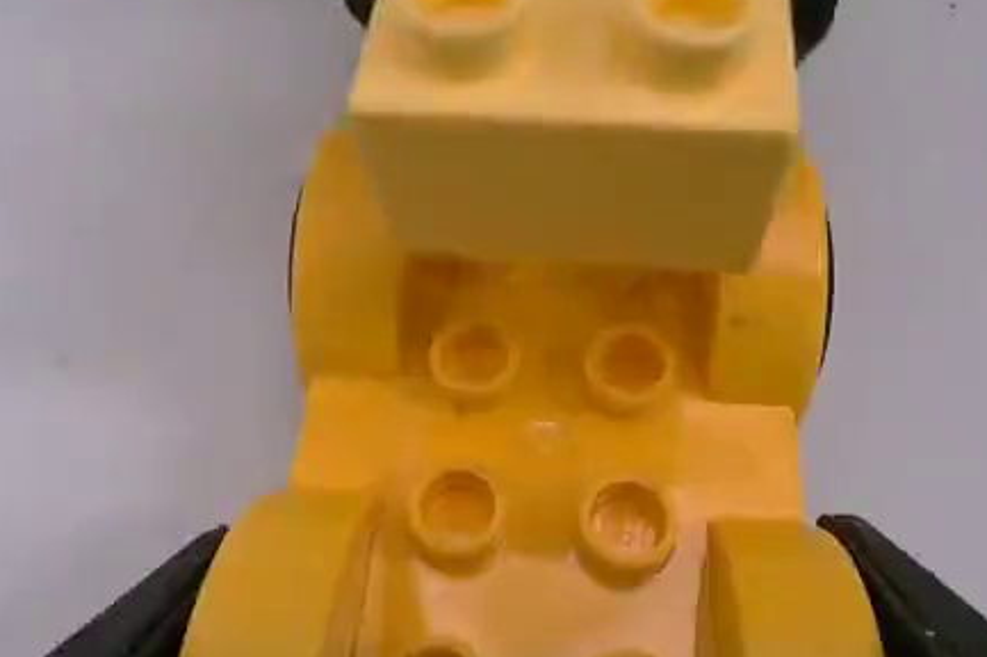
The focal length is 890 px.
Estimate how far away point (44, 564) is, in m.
0.104
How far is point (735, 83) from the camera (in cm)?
6.6
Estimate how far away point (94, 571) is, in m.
0.104
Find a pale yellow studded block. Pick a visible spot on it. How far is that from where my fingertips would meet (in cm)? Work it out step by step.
Where the fingertips would meet: at (530, 571), depth ≈ 9.5 cm
Pale yellow studded block: at (575, 96), depth ≈ 6.5 cm
Ahead = object depth − fingertip depth = 6.5 − 9.5 = -3.0 cm
Right of the fingertips ≈ 0.3 cm
Down from the fingertips ≈ -4.6 cm
Straight-line distance = √(ahead² + right² + down²) = √((-3.0)² + 0.3² + (-4.6)²) = 5.5 cm
